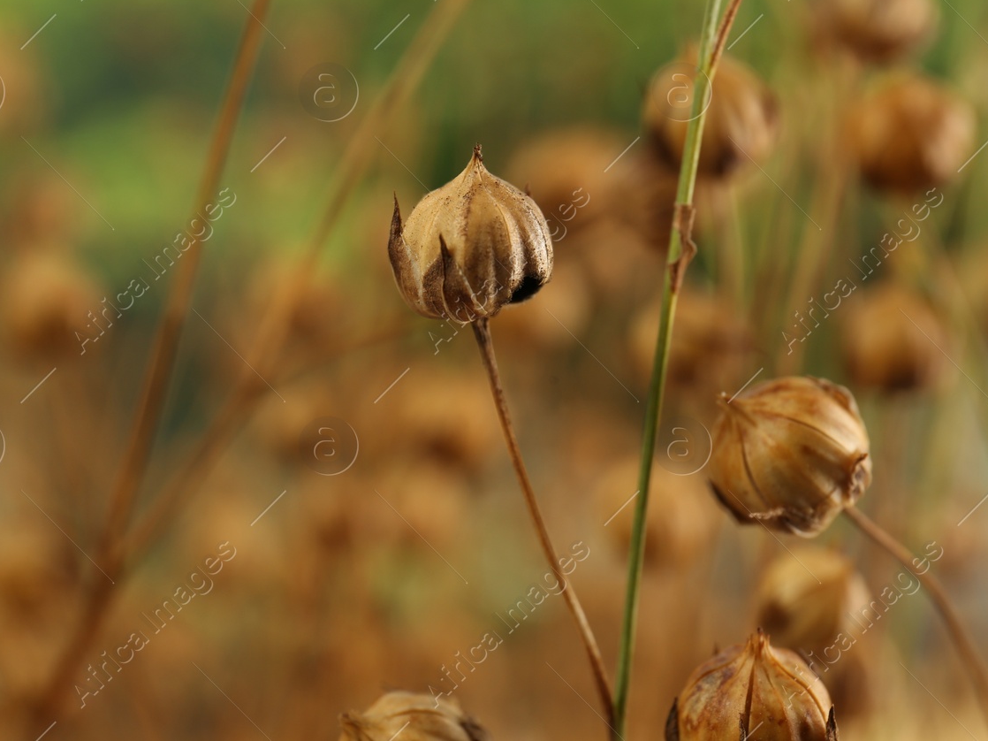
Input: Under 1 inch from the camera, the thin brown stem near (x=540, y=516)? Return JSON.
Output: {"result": false}
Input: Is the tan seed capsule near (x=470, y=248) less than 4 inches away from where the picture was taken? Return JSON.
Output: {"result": true}
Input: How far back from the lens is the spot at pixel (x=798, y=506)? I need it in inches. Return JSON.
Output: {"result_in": 3.0}
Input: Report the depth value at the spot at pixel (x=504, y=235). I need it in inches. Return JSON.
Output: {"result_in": 2.9}
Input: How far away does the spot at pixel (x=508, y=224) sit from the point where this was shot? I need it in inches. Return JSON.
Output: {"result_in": 2.9}
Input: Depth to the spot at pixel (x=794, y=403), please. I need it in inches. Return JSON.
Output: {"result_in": 3.0}
